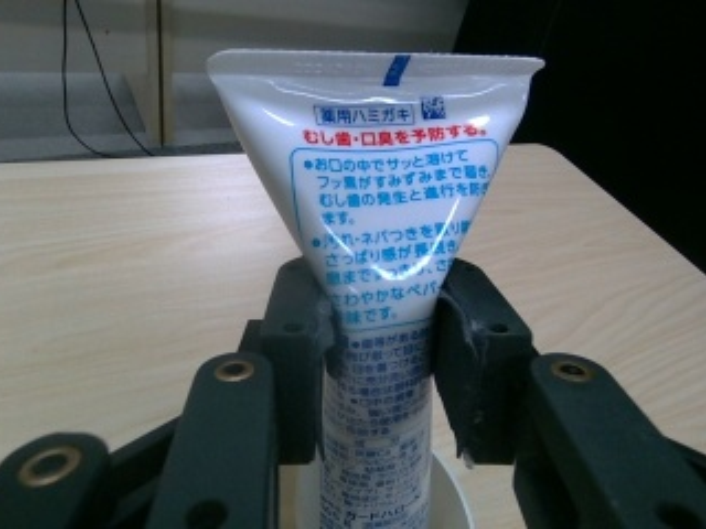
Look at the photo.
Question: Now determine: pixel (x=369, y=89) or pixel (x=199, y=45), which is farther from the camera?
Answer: pixel (x=199, y=45)

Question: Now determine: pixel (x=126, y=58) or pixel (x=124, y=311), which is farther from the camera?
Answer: pixel (x=126, y=58)

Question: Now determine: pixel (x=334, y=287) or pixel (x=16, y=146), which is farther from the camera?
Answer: pixel (x=16, y=146)

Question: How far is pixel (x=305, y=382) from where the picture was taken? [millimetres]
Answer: 75mm

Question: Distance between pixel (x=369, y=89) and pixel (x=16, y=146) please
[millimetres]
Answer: 1457mm

